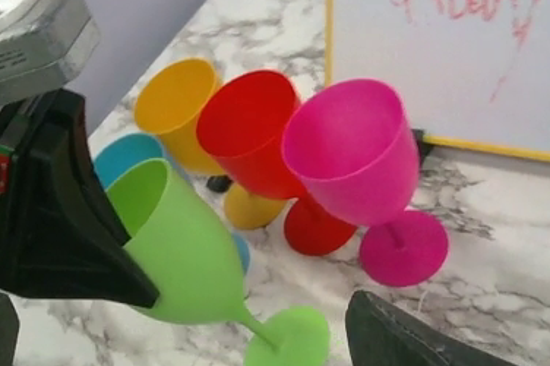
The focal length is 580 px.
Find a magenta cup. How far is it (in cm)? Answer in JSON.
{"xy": [350, 147], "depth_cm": 43.2}
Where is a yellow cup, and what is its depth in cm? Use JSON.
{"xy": [171, 101], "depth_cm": 52.9}
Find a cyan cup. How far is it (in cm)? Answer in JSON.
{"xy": [135, 147], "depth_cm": 49.8}
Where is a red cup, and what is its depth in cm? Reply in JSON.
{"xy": [243, 120], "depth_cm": 47.8}
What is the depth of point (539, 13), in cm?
41.3
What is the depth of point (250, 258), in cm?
57.1
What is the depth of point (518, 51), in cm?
43.2
